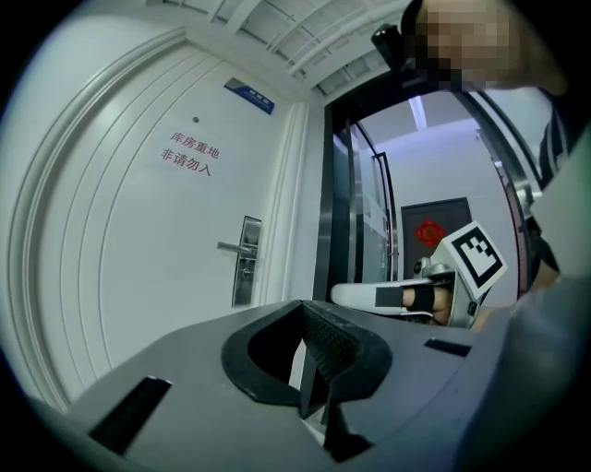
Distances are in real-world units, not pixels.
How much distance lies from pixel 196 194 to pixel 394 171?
449.0cm

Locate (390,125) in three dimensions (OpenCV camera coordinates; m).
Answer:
(2.849, -3.332, 3.132)

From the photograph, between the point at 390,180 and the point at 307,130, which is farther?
the point at 390,180

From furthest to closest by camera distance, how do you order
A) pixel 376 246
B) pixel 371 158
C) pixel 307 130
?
pixel 371 158
pixel 376 246
pixel 307 130

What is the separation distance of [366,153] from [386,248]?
88.1 centimetres

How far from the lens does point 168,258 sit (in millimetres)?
320

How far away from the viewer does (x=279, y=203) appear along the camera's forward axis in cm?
57.7

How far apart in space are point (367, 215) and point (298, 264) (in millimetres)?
536

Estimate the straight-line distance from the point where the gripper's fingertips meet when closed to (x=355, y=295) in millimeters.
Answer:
50

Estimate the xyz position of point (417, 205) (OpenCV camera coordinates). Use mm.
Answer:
(2988, -726, 2771)

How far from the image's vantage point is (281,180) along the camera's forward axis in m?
0.601

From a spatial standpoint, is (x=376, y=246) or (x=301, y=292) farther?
(x=376, y=246)

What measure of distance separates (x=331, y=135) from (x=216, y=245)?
3.478 ft

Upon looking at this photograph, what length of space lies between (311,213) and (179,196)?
0.576 meters

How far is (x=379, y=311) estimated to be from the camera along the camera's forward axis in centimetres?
10.7

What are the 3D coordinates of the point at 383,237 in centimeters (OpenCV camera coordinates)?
(73.1, 2.5, 106.4)

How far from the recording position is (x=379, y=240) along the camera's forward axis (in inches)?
38.40

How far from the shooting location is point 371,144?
1.256m

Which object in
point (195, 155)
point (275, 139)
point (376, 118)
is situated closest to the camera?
point (195, 155)

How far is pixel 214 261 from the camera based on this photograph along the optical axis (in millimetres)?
415

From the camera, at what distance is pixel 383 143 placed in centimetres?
353.1

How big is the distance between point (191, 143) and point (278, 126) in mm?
486

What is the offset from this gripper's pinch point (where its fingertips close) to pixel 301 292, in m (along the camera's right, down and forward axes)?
(0.013, 0.214, 0.497)

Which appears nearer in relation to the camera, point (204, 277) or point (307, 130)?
point (204, 277)

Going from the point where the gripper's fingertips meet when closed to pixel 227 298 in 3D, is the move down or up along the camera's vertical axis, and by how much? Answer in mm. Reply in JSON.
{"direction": "down", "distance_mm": 166}

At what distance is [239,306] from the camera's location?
0.445m

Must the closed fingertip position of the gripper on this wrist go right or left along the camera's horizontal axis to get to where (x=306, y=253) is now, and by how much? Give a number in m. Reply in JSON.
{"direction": "right", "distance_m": 0.036}
